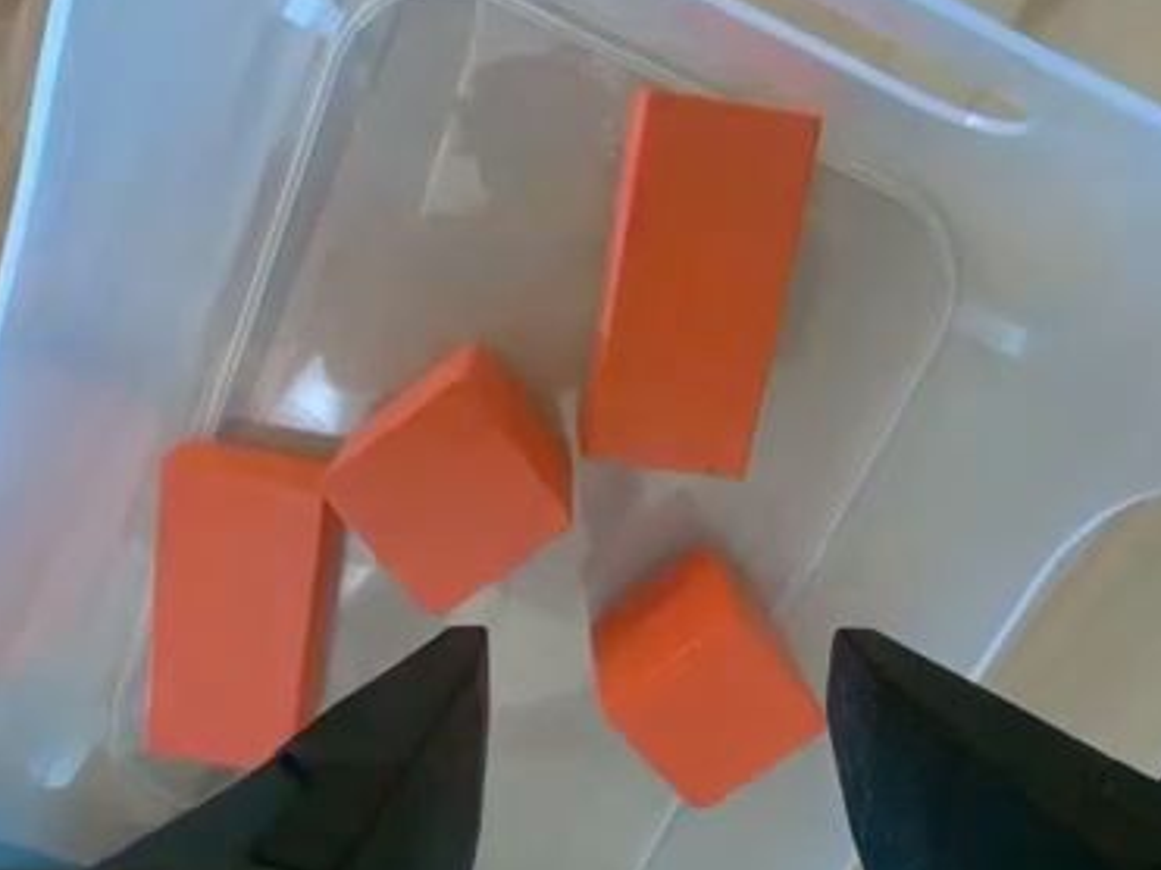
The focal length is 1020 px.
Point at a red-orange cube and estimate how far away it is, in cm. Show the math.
Position in the image: (711, 708)
Edges: (632, 589), (760, 774)
Apparent size = √((760 - 632)² + (774 - 589)²) = 225 px
True size ≈ 4.2 cm
Distance from the camera = focal length · true size / apparent size = 1020 · 4.2 / 225 = 19.0 cm
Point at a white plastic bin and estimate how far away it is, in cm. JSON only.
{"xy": [330, 129], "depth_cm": 17.3}
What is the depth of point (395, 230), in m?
0.180
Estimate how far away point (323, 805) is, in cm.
6.7
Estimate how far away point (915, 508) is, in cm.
20.3
